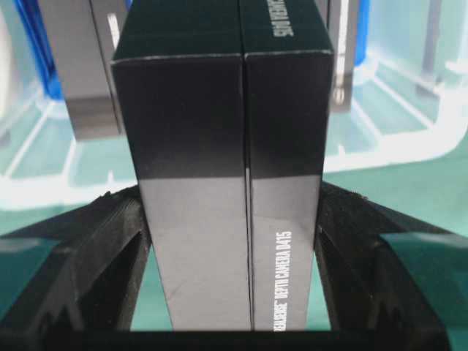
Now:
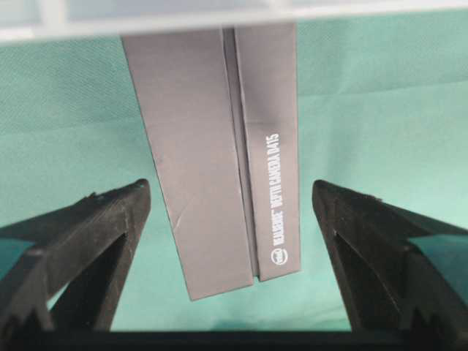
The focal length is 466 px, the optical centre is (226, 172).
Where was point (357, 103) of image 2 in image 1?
hidden
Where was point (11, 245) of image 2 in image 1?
on the gripper
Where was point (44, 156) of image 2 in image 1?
hidden
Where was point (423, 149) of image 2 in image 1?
hidden
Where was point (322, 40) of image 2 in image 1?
hidden
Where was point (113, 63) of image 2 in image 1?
hidden
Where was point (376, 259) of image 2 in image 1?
on the gripper
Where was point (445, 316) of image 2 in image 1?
on the gripper
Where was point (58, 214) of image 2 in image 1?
on the gripper
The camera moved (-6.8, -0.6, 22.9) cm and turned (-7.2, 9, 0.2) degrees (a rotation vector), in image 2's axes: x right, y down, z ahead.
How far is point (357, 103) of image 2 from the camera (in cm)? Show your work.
In image 1: hidden, so can't triangulate
Estimated depth ≈ 27.5 cm
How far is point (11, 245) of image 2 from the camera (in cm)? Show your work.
In image 1: it moves with the camera, so can't triangulate
Estimated depth ≈ 10.1 cm
